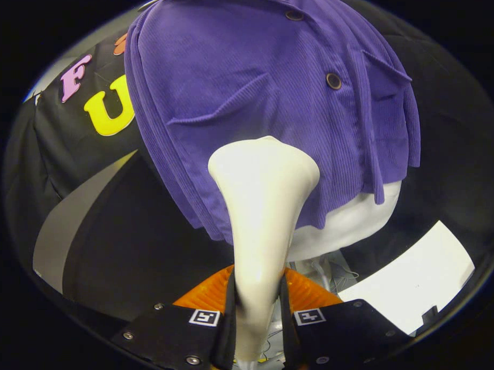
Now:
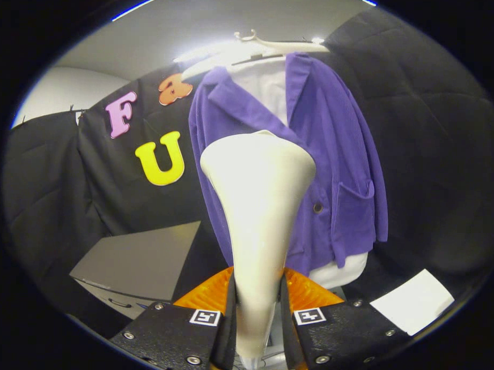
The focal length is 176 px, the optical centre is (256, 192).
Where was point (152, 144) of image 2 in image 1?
[102, 93]
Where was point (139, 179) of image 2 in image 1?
[88, 134]
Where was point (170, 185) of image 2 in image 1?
[120, 133]
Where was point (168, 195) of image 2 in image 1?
[119, 145]
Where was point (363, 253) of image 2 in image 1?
[397, 182]
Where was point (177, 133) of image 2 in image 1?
[127, 74]
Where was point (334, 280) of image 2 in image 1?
[356, 230]
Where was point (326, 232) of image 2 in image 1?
[354, 131]
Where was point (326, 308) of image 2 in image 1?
on the gripper
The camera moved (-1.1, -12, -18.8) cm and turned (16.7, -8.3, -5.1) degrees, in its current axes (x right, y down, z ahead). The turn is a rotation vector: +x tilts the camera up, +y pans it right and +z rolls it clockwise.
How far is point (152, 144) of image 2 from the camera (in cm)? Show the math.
Match in image 1: (102, 93)
Lens distortion: too large to triangulate
Depth ≈ 86.0 cm
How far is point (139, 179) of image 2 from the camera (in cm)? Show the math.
Match in image 1: (88, 134)
Lens distortion: too large to triangulate
Depth ≈ 88.9 cm
